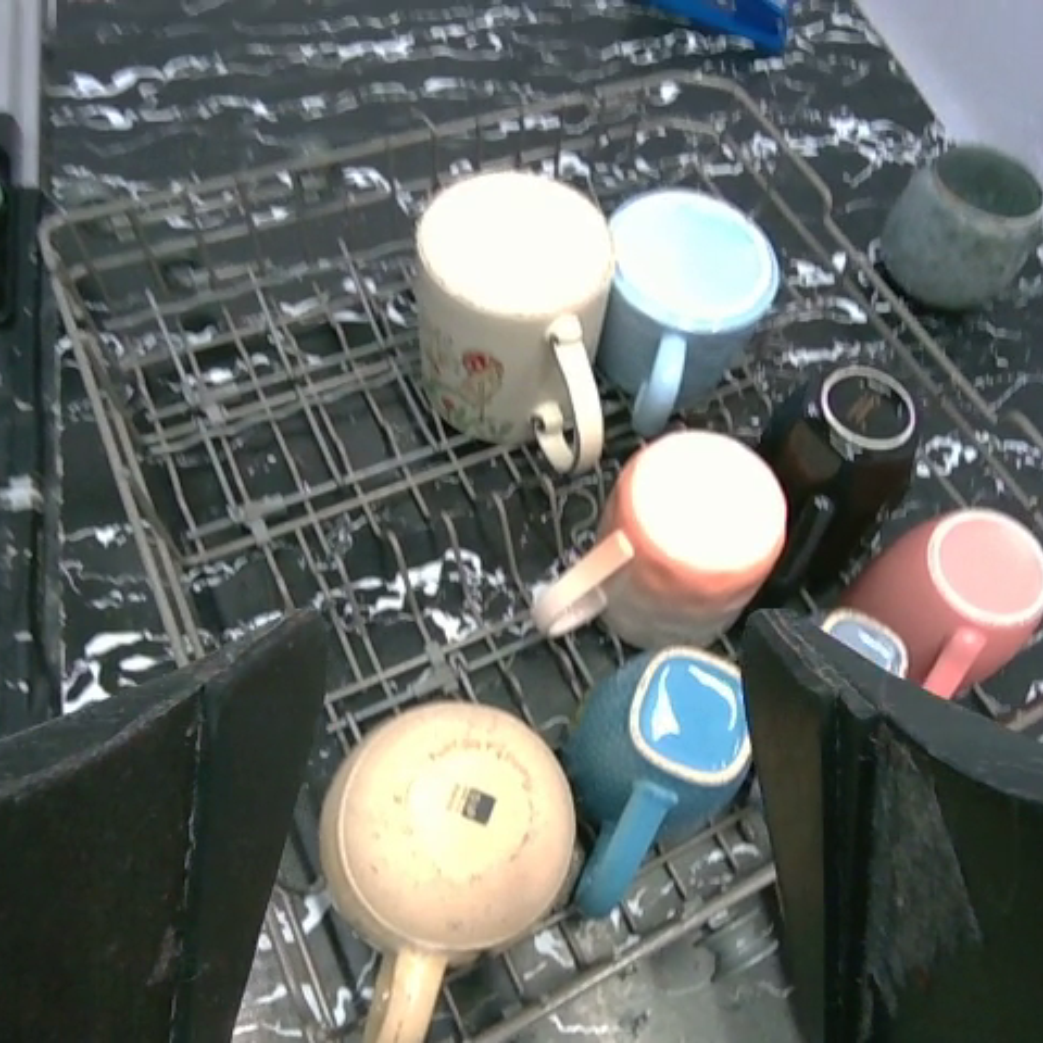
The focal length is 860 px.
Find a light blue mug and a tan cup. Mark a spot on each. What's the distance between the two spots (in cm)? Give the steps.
Light blue mug: pixel (694, 292), depth ≈ 46.6 cm
Tan cup: pixel (446, 824), depth ≈ 30.6 cm
Offset in the image plane ≈ 26.0 cm
Depth offset = 46.6 - 30.6 = 16.0 cm
Straight-line distance = √(offset in the image plane² + depth offset²) = √(26.0² + 16.0²) = 30.5 cm
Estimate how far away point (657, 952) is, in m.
0.389
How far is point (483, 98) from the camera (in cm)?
67.4
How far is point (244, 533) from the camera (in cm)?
46.7
